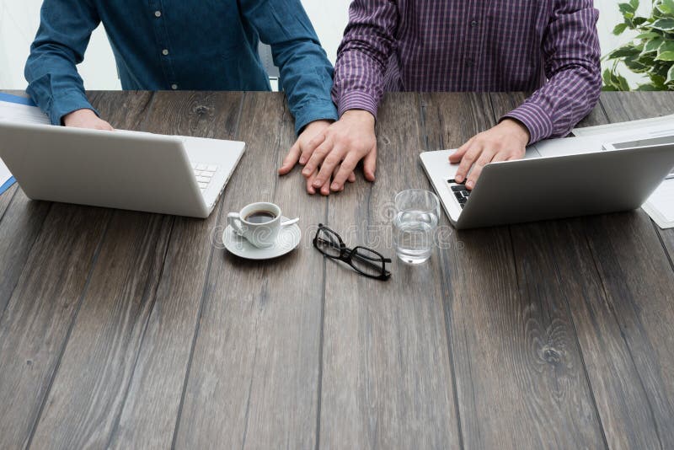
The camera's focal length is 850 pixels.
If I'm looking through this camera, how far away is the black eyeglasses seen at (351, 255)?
1.28 m
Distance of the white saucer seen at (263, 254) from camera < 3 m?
Yes
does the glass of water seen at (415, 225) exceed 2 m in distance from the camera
No
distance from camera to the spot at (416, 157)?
1.50 m
